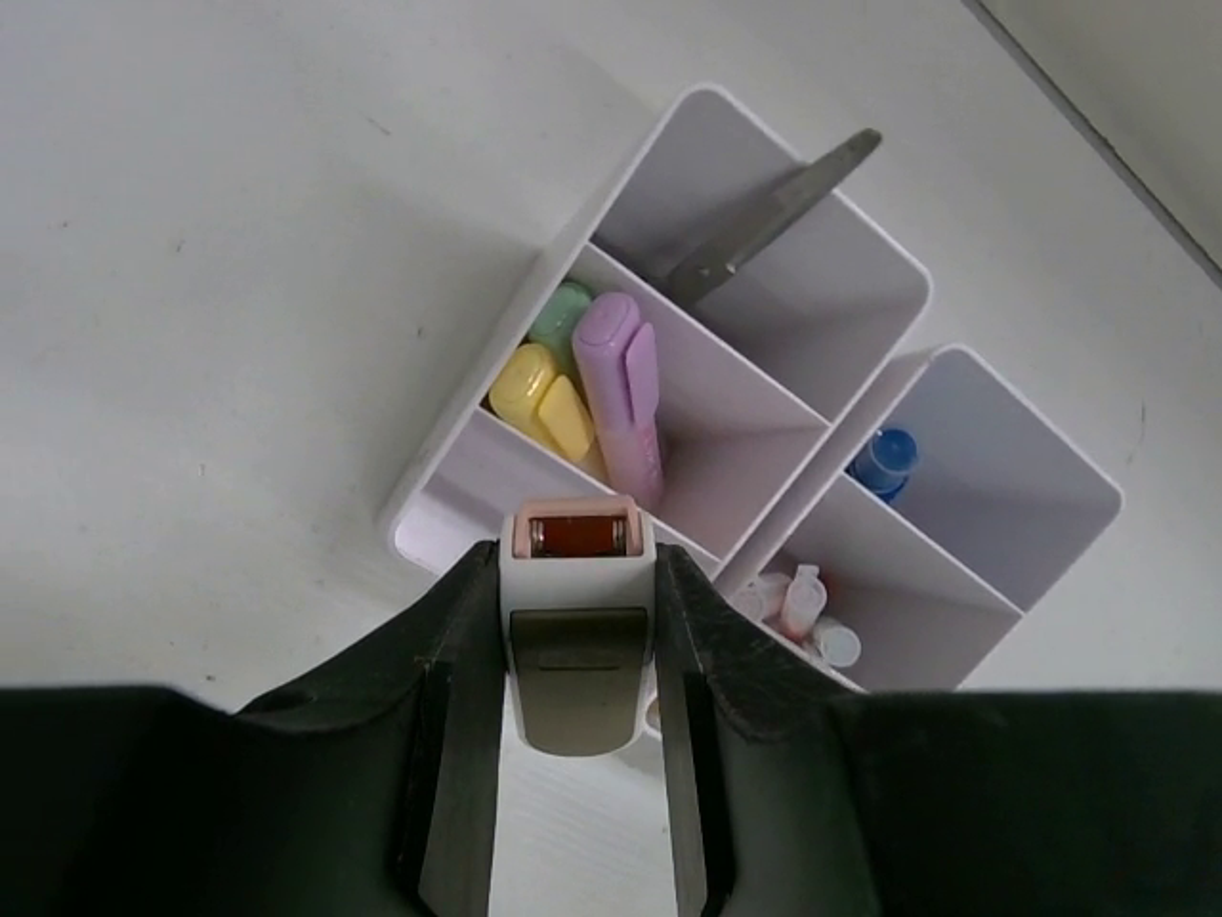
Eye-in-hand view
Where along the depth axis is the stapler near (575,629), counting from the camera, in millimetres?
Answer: 129 millimetres
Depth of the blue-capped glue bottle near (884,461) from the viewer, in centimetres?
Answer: 22.6 centimetres
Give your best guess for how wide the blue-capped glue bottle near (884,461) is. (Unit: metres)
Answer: 0.021 metres
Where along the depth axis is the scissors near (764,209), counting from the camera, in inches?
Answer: 8.5 inches
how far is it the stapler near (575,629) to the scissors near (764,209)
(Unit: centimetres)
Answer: 14.4 centimetres
